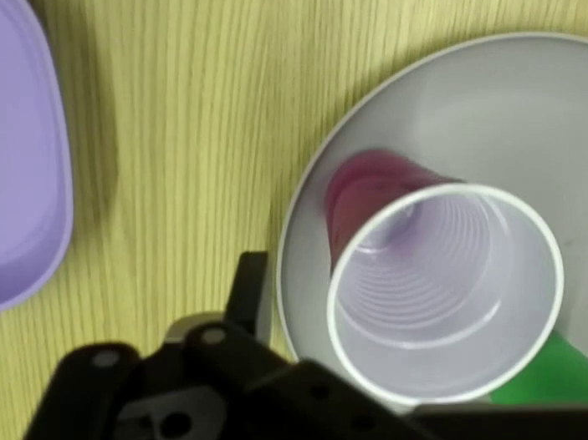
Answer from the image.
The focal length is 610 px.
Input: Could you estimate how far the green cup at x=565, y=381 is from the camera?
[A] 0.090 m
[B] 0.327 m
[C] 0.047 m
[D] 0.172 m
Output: [B]
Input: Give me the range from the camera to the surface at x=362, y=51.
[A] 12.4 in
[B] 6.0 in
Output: [A]
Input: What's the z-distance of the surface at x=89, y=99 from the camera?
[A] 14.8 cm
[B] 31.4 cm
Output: [B]
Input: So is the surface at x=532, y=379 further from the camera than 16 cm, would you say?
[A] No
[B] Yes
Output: [B]
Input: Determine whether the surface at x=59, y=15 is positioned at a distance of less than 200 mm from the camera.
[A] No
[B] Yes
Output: [A]
